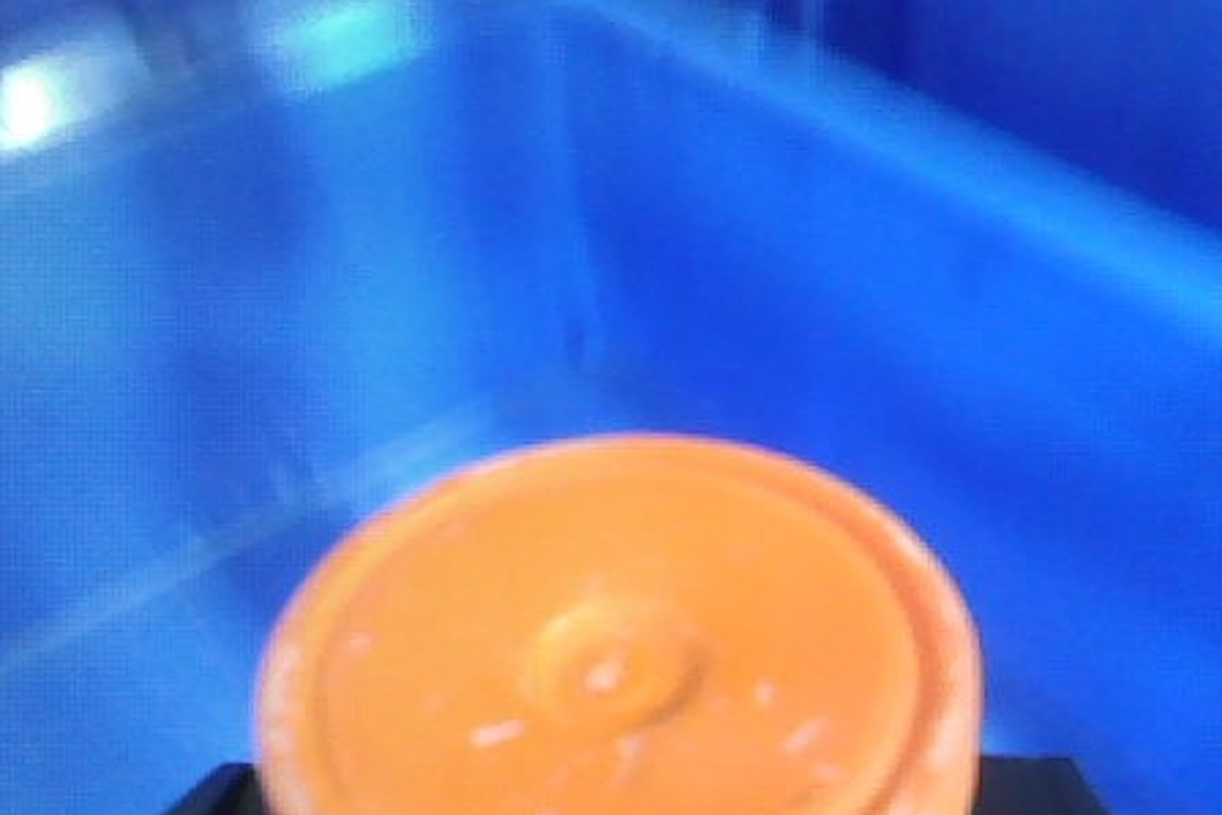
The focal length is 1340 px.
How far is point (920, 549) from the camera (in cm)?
9.2
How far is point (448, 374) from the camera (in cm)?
48.4
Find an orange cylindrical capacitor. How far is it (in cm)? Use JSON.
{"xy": [623, 770], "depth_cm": 7.9}
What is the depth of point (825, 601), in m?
0.088
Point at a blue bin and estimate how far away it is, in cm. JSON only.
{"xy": [1146, 388], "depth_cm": 29.2}
